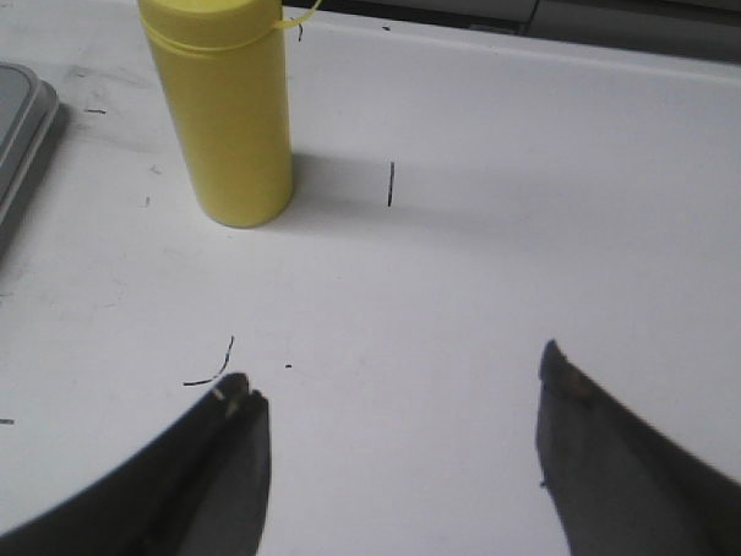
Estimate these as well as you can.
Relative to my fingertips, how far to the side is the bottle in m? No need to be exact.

Left: 0.08 meters.

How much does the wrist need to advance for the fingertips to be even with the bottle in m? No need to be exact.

0.17 meters.

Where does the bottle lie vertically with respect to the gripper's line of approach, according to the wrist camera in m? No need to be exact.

Up: 0.07 meters.

